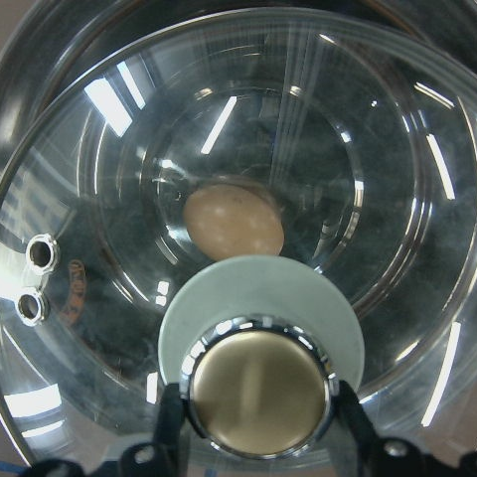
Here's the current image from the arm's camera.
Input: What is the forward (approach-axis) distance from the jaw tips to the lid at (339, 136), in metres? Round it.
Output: 0.11
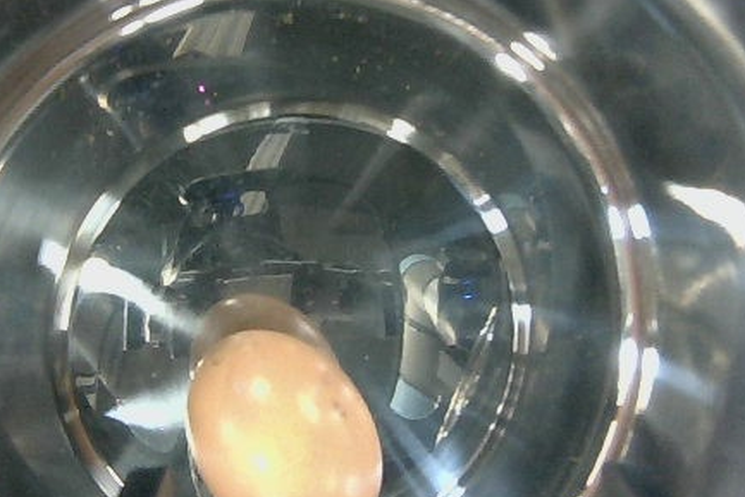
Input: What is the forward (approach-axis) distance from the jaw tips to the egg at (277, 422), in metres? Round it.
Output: 0.03
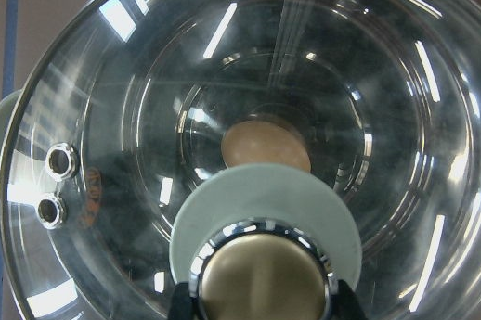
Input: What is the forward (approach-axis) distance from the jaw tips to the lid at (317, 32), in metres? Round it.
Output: 0.11
